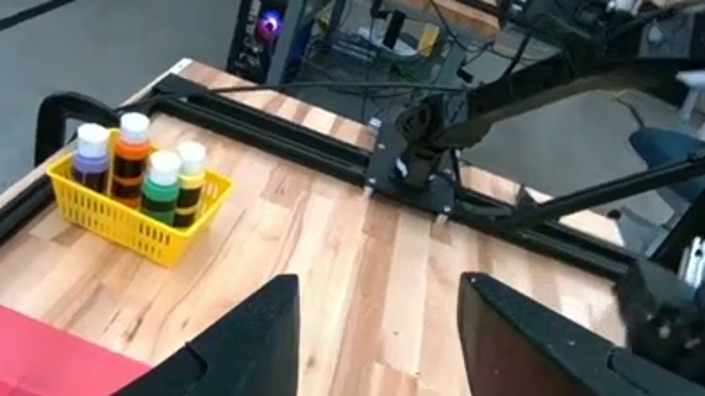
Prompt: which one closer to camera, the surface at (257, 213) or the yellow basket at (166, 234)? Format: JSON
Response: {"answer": "yellow basket at (166, 234)"}

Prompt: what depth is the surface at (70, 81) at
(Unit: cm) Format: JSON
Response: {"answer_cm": 240.4}

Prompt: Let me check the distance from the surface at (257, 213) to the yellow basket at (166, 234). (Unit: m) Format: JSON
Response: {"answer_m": 0.163}

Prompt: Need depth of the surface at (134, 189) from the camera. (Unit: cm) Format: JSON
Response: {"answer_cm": 58.7}

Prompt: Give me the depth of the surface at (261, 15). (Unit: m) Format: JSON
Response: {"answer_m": 2.640}

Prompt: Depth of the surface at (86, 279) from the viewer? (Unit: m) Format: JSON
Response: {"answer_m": 0.518}

